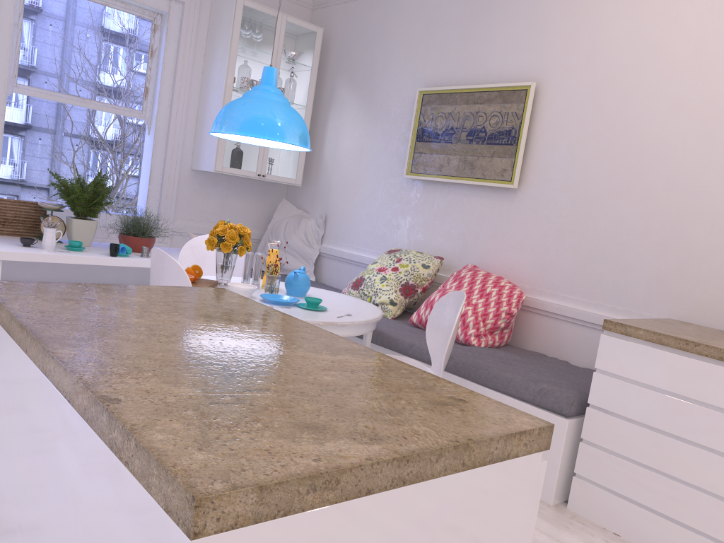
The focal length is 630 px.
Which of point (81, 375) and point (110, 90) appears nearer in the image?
point (81, 375)

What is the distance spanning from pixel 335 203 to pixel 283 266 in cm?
68

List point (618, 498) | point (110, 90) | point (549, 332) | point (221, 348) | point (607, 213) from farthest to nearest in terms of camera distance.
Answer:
point (110, 90) > point (549, 332) > point (607, 213) > point (618, 498) > point (221, 348)

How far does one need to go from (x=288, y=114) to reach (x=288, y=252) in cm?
210

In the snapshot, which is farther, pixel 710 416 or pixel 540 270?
pixel 540 270

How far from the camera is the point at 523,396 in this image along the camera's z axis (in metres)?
2.85

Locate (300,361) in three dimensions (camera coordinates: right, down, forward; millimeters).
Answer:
(-119, 173, 1205)

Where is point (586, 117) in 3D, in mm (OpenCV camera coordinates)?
(1251, -861, 3495)

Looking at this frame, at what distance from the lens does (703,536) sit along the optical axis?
2.31 metres

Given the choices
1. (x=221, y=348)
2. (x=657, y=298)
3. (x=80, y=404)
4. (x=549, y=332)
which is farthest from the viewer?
(x=549, y=332)

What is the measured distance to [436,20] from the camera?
4.39 m

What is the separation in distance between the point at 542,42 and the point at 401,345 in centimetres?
199

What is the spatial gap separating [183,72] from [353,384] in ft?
14.3

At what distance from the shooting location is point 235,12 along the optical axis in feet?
15.2

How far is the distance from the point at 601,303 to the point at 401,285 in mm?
1215

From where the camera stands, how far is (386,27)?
188 inches

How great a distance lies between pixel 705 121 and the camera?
3024 millimetres

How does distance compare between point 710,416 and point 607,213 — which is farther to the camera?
point 607,213

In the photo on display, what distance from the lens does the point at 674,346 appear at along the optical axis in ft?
7.91

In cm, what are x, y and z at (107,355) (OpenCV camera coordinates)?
(-43, 14, 105)

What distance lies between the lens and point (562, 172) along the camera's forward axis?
359cm

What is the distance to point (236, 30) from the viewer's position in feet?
15.3

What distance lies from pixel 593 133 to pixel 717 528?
207 centimetres
